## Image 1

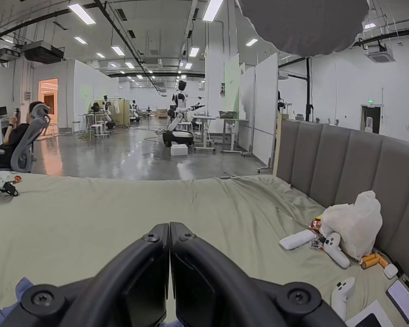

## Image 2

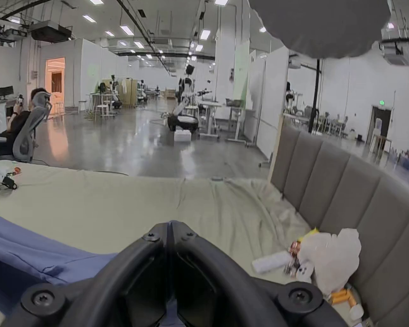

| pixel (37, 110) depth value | 104 cm |
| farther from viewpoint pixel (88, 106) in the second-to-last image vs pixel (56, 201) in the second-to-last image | pixel (88, 106) in the second-to-last image |
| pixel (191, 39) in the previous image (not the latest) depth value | 578 cm |
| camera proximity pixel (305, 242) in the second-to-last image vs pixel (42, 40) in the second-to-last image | pixel (305, 242) in the second-to-last image |
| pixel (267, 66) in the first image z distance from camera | 256 cm |
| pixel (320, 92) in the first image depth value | 607 cm |
